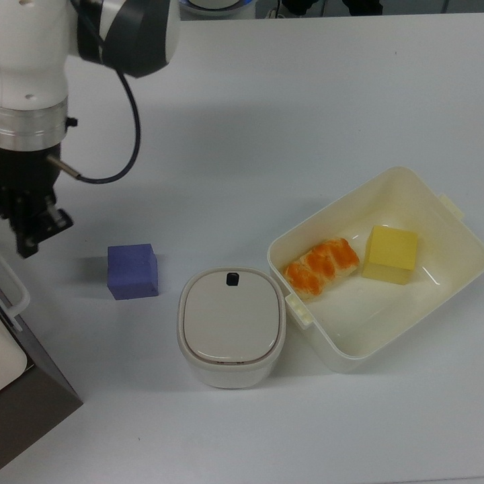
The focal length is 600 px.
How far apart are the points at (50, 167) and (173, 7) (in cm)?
20.4
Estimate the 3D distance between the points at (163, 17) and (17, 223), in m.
0.28
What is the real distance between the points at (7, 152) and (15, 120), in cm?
5.4
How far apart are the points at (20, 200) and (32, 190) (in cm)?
3.1
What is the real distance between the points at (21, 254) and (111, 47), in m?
0.28
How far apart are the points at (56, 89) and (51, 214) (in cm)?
14.8
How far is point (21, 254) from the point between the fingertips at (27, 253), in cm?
1.4
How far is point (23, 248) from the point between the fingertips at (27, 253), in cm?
2.2
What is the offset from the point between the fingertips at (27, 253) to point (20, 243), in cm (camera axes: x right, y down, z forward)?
0.2, -1.2, -2.5
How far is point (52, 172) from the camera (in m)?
0.62
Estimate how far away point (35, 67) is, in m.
0.52
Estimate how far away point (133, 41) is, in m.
0.57
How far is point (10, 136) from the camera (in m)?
0.56
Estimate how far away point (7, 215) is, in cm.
67.7
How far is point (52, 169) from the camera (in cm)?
62.1
